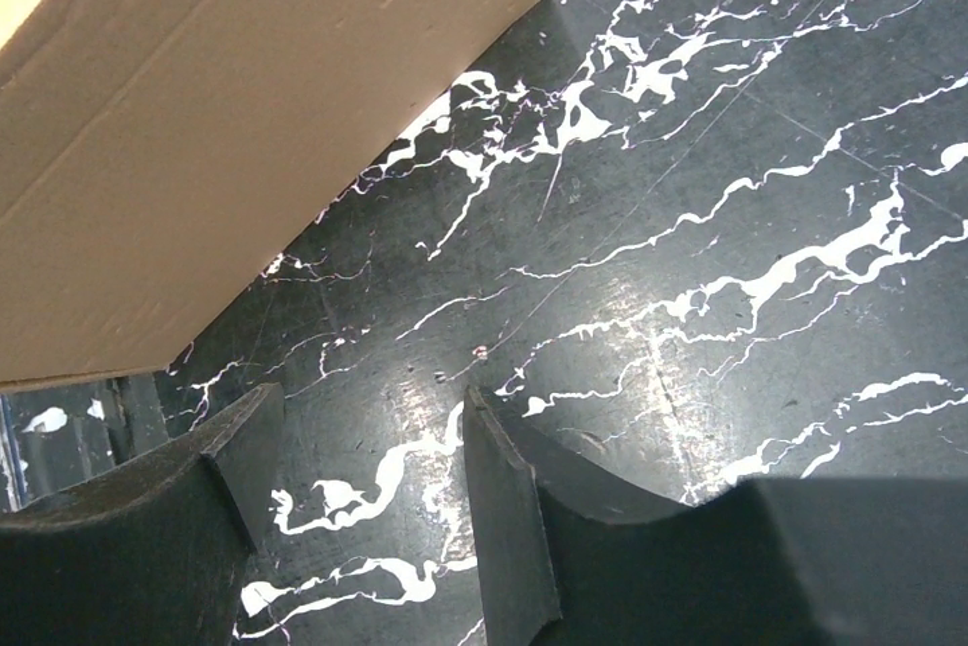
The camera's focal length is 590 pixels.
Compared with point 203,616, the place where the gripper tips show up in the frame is higher.
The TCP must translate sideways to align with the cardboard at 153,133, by 57 mm to the left.
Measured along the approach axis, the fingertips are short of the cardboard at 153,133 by 57 mm.
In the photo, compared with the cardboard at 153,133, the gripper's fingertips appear lower.
